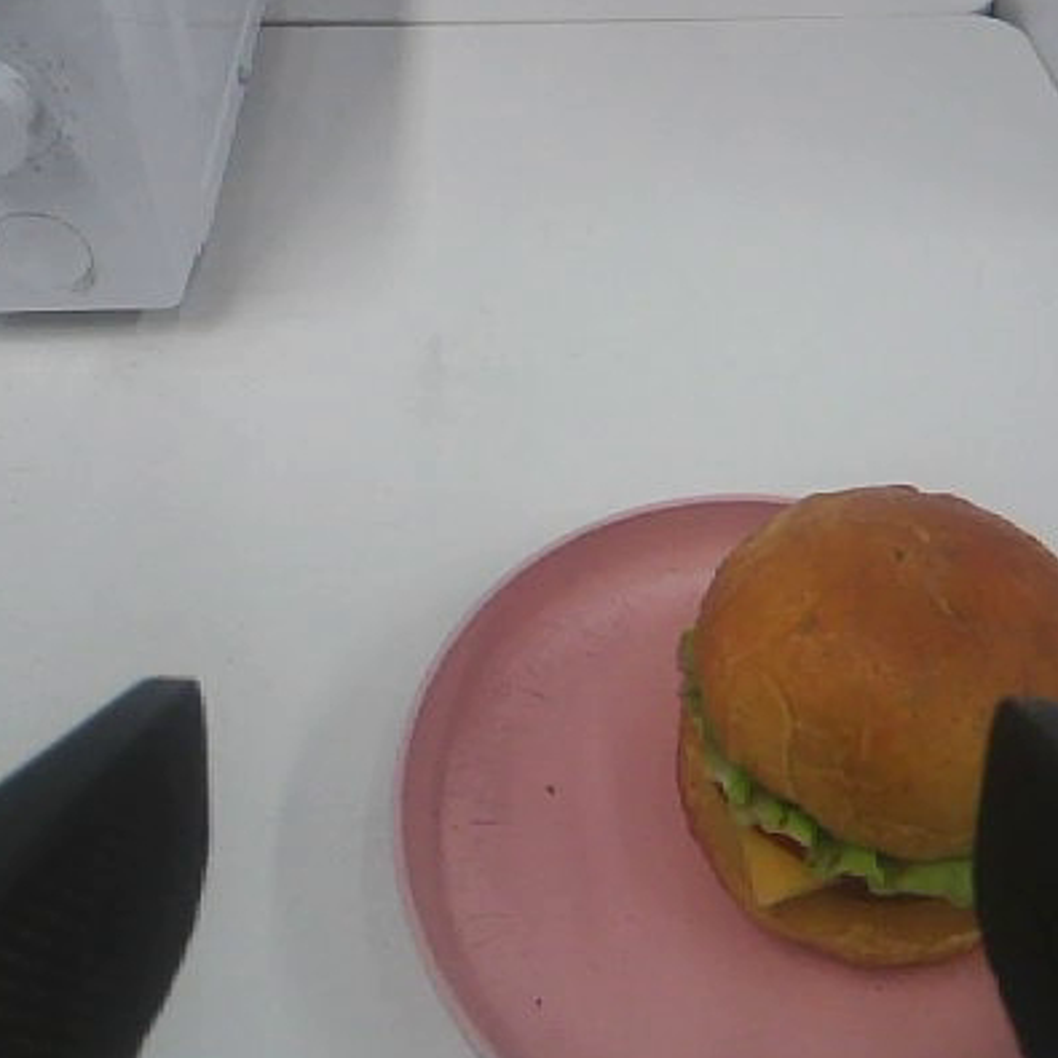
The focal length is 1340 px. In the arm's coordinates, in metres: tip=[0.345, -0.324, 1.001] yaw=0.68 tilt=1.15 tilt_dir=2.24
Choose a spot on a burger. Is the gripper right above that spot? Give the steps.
Burger: at (890, 708)
Where the gripper would land: below the picture
Offset right in the picture ≈ 0.070 m
Offset up in the picture ≈ 0.106 m
Picture right, in the arm's axes = (cos(yaw), sin(yaw)) = (cos(0.68), sin(0.68)) = (0.778, 0.629)
Picture up, in the arm's axes = (-sin(yaw), cos(yaw)) = (-0.629, 0.778)
Move = offset right × picture right + offset up × picture up = 0.070 × (0.778, 0.629) + 0.106 × (-0.629, 0.778) = (-0.012, 0.126) m
Goal = tip + move = (0.345, -0.324) + (-0.012, 0.126) = (0.333, -0.198) m
Length of the move = √((-0.012)² + 0.126²) = 0.127 m
Lined up (within 0.02 m)? 0.127 ≥ 0.02, so no
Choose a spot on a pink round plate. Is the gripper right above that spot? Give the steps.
Pink round plate: at (558, 858)
Where the gripper would land: below the picture
Offset right in the picture ≈ -0.004 m
Offset up in the picture ≈ 0.116 m
Picture right, in the arm's axes = (cos(yaw), sin(yaw)) = (cos(0.68), sin(0.68)) = (0.778, 0.629)
Picture up, in the arm's axes = (-sin(yaw), cos(yaw)) = (-0.629, 0.778)
Move = offset right × picture right + offset up × picture up = -0.004 × (0.778, 0.629) + 0.116 × (-0.629, 0.778) = (-0.076, 0.088) m
Goal = tip + move = (0.345, -0.324) + (-0.076, 0.088) = (0.269, -0.236) m
Length of the move = √((-0.076)² + 0.088²) = 0.116 m
Lined up (within 0.02 m)? 0.116 ≥ 0.02, so no
